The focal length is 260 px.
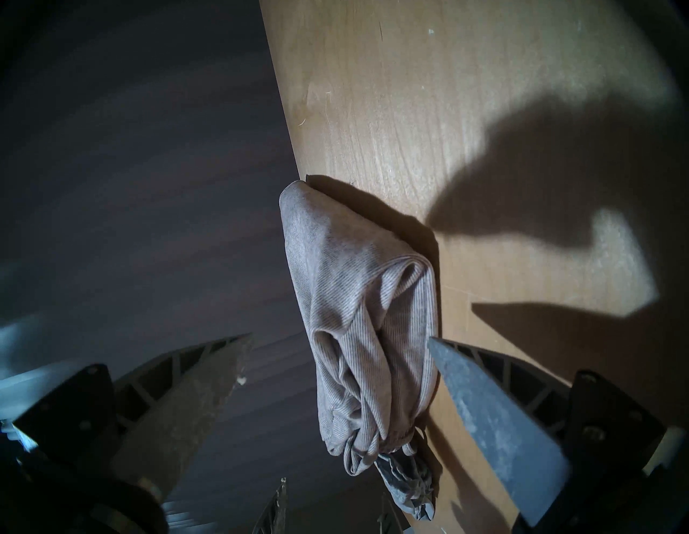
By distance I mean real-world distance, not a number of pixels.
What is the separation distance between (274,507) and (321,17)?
0.386 meters

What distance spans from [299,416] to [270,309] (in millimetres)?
696

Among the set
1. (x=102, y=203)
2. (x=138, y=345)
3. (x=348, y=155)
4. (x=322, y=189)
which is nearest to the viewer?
(x=348, y=155)

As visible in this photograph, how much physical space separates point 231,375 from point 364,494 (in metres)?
2.519

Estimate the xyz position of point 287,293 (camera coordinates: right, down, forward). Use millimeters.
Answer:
(-208, 111, 1024)

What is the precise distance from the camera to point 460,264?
4.90 inches

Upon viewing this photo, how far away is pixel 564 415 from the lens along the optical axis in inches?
2.03

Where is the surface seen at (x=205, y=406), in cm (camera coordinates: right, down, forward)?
(-4.1, 4.3, 7.3)

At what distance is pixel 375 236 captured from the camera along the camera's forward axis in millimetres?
152

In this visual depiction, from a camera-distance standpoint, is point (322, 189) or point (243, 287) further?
point (243, 287)

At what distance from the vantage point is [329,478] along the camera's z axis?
5.617 ft

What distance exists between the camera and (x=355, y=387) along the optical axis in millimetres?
170

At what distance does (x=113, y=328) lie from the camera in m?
0.827

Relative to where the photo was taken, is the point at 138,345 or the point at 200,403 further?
the point at 138,345

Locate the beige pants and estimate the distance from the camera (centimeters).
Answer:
(354,298), 14.1 centimeters

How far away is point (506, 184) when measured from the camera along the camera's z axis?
0.087 meters

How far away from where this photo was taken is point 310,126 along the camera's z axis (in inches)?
10.20

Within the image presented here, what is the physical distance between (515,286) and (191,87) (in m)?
0.897
